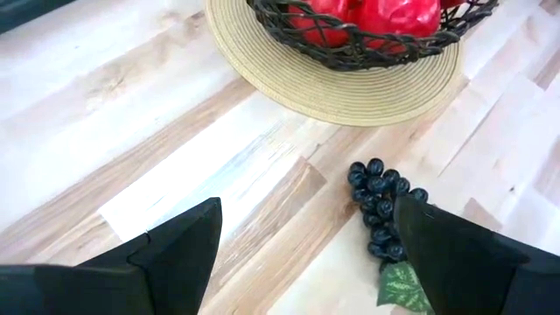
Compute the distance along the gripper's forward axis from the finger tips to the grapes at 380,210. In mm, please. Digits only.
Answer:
144
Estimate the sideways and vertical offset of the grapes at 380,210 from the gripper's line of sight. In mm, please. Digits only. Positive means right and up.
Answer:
(83, -83)
